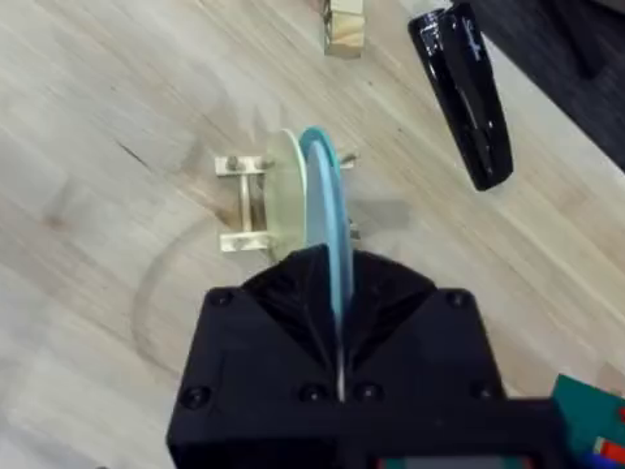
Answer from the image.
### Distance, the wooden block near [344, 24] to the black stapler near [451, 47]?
~0.099 m

